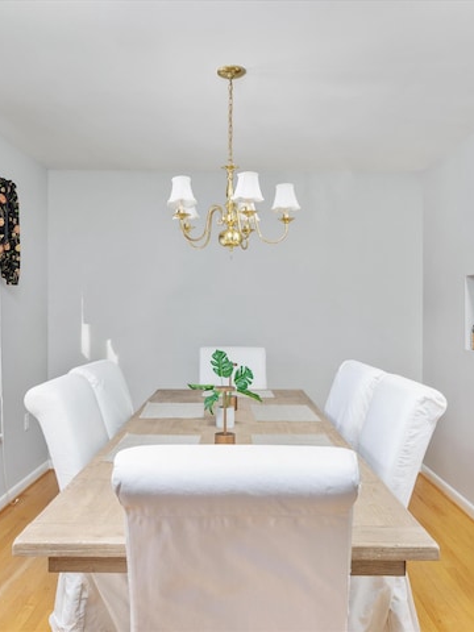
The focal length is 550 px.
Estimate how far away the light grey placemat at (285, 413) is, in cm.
283.1
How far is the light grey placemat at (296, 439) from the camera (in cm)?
224.6
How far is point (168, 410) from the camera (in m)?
2.916
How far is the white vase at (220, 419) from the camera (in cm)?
251.6
